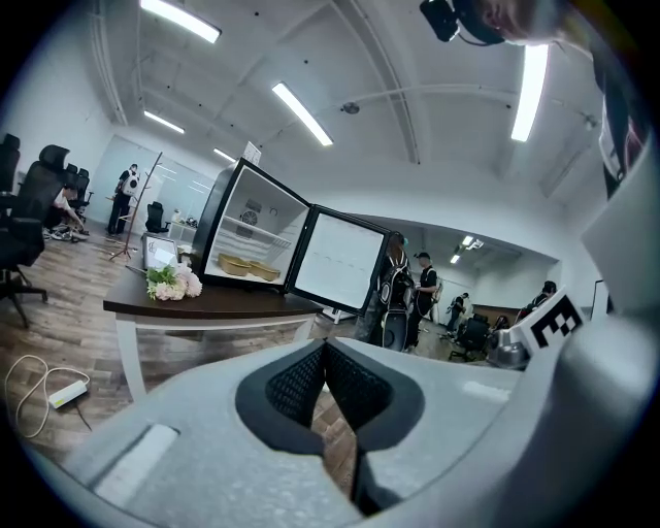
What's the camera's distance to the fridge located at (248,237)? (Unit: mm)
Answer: 783 millimetres
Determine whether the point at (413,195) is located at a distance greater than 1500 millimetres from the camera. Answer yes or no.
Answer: yes
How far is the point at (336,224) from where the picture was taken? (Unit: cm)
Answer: 76.6 centimetres
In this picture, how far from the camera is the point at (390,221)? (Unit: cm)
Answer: 281.2 centimetres
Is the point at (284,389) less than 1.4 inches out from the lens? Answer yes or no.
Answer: no
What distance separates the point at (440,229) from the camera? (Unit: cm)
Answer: 231.3 centimetres
